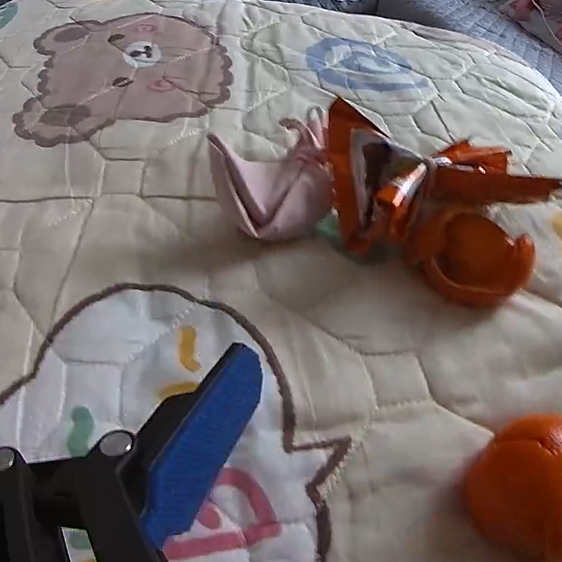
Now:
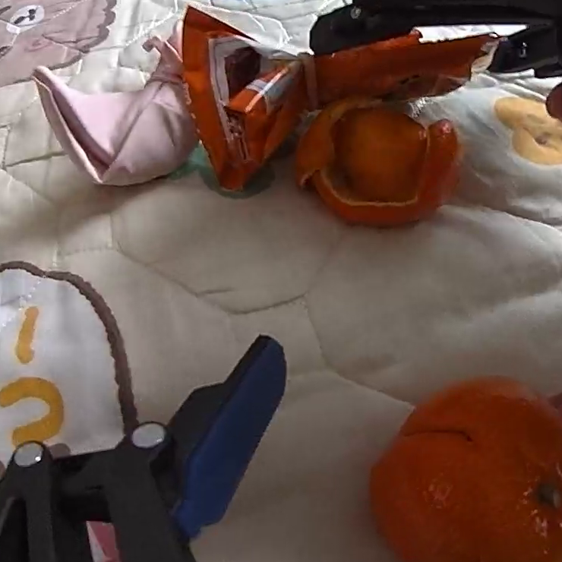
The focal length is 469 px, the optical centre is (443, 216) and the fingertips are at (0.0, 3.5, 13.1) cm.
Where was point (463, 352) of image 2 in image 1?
[524, 400]
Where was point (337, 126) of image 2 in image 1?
[448, 225]
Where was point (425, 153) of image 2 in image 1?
[511, 257]
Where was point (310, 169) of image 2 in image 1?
[423, 254]
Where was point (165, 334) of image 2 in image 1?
[315, 364]
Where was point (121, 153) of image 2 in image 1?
[276, 216]
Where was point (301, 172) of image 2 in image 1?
[414, 255]
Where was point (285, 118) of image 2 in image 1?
[412, 213]
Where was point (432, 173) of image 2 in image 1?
[515, 273]
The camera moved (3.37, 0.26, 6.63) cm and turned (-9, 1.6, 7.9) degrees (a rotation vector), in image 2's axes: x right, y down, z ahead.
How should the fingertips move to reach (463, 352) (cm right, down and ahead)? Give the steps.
Same point in image 1: (524, 400)
Lens distortion: too large to triangulate
Depth ≈ 14.5 cm
Right of the camera ≈ 0.7 cm
Down from the camera ≈ 4.4 cm
Offset = (right, down, depth) - fingertips = (0.7, 4.4, 14.5) - (0.0, 3.5, 13.1) = (0.7, 0.9, 1.4) cm
Between the fingers? maybe
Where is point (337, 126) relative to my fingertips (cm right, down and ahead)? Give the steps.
Same point in image 1: (448, 225)
Lens distortion: small
Corrected for the turn = (448, 225) rotated by (9, -1.6, -7.9) degrees = (431, 151)
Disparity in x = 431 - 337 = 94 px
Pixels from centre = 431 - 443 = -12 px
Depth = (focal length × move right - pixels from centre × move ahead) / disparity = (469 × 3.37 - (-12) × 6.63) / 94 = (1580.53 - (-79.56)) / 94 = 1660.09 / 94 = 17.7 cm
Right of the camera = (x - centre x) × depth / focal length = (337 - 443) × 17.7 / 469 = -4.0 cm
Down from the camera = (y - centre y) × depth / focal length = (126 - 216) × 17.7 / 469 = -3.4 cm
Offset = (right, down, depth) - fingertips = (-4.0, -3.4, 17.7) - (0.0, 3.5, 13.1) = (-4.0, -6.9, 4.6) cm
Between the fingers? no
